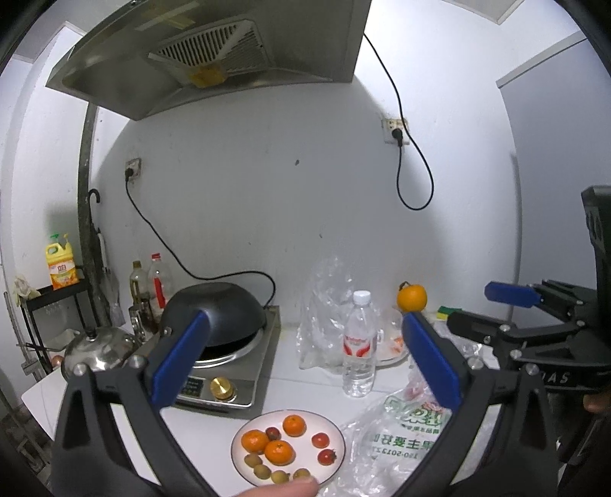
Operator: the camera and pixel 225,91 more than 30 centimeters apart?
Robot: yes
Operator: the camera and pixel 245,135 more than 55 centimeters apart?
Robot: yes
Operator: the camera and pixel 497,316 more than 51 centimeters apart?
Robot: yes
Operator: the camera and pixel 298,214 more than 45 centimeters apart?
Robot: yes
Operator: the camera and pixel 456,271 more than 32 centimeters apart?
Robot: yes
